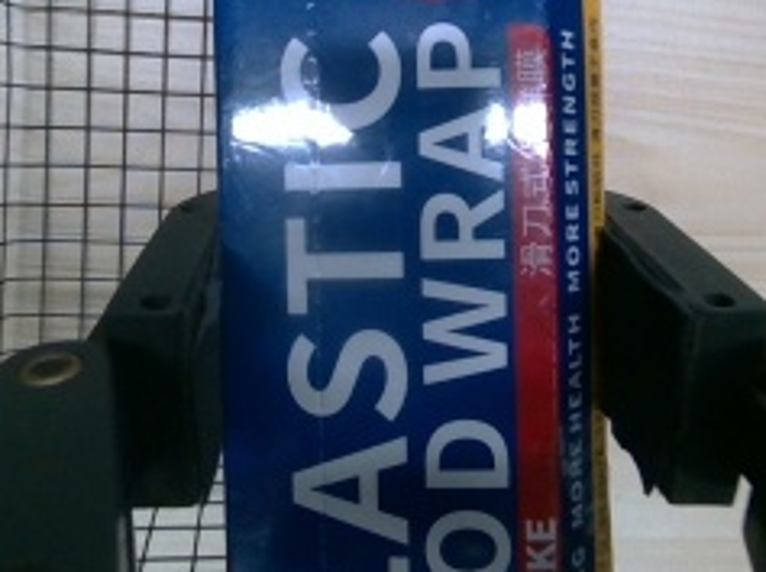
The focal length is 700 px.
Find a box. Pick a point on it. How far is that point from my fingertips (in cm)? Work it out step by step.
Where the fingertips would meet: pixel (399, 244), depth: about 11.4 cm
Box: pixel (408, 24), depth: about 7.2 cm
Forward = object depth - fingertip depth = 7.2 - 11.4 = -4.2 cm
Right of the fingertips: about -0.2 cm
Down from the fingertips: about -2.5 cm
Straight-line distance = sqrt(forward^2 + right^2 + down^2) = sqrt((-4.2)^2 + (-0.2)^2 + (-2.5)^2) = 4.9 cm
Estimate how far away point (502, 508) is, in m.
0.072
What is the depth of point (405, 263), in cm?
7.2
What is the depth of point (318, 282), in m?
0.072
